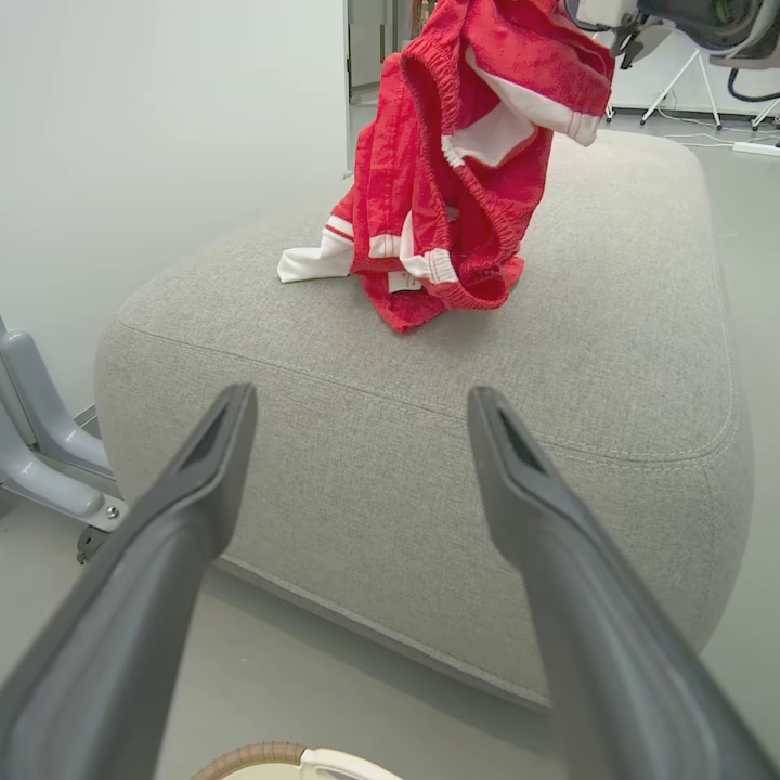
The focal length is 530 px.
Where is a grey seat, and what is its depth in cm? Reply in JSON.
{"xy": [602, 348], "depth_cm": 36.9}
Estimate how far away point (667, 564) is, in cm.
31.8
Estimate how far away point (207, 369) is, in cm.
42.8
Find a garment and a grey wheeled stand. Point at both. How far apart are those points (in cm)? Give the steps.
Garment: at (497, 82), depth ~ 29.9 cm
Grey wheeled stand: at (68, 727), depth ~ 5.1 cm
Gap in the image plane ~ 22.9 cm
Depth gap = 29.9 - 5.1 = 24.8 cm
Distance = sqrt(gap in the image plane**2 + depth gap**2) = sqrt(22.9**2 + 24.8**2) = 33.8 cm
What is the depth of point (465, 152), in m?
0.322
